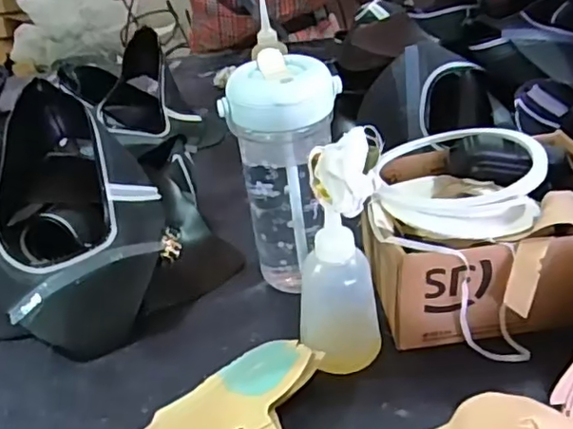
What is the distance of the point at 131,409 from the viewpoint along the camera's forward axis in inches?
18.56

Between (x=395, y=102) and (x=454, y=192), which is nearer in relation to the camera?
(x=454, y=192)

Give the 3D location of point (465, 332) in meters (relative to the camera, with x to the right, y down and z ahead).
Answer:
(0.144, 0.096, 0.472)

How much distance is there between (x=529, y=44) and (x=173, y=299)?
1.632 ft

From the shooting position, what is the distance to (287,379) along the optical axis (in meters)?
0.432

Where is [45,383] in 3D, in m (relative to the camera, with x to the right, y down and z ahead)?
(-0.207, 0.146, 0.501)

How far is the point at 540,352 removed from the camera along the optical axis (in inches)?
18.80

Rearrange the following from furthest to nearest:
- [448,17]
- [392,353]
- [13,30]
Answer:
[13,30] → [448,17] → [392,353]

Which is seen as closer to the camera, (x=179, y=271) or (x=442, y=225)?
(x=442, y=225)

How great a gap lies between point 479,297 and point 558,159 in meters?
0.164

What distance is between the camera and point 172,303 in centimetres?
56.2

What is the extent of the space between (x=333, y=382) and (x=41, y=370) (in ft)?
0.840

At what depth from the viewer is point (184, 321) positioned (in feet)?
1.797

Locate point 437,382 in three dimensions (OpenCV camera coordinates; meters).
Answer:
(0.118, 0.132, 0.457)

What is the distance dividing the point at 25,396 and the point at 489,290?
1.290 ft

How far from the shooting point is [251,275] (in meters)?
0.595

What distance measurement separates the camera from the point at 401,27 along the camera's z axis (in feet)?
2.588

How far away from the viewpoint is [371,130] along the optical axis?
1.321ft

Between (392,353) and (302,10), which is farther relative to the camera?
(302,10)

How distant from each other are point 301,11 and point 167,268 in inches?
30.56

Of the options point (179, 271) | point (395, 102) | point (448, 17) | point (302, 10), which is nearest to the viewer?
point (179, 271)

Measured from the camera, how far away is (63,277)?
54.2 centimetres

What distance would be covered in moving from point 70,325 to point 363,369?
25.9 centimetres
